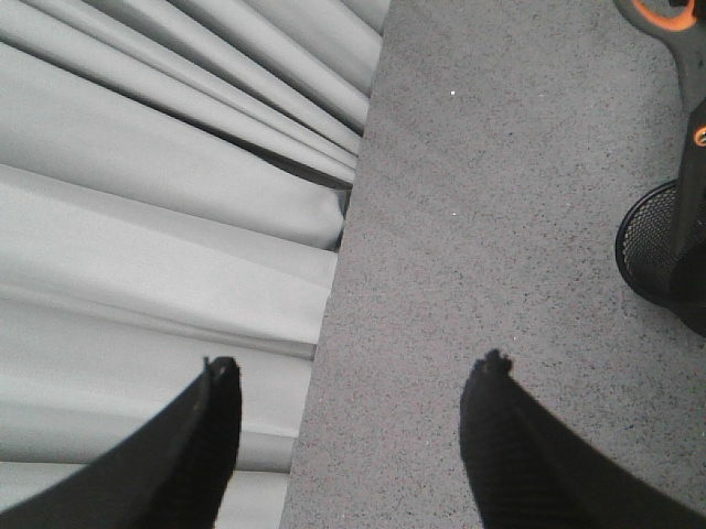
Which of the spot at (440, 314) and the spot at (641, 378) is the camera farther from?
the spot at (440, 314)
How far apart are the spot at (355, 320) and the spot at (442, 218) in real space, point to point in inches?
approx. 6.3 inches
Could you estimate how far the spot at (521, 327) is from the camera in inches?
approx. 19.8 inches
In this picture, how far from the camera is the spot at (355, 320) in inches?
approx. 25.9 inches
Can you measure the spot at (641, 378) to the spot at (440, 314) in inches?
approx. 8.0 inches
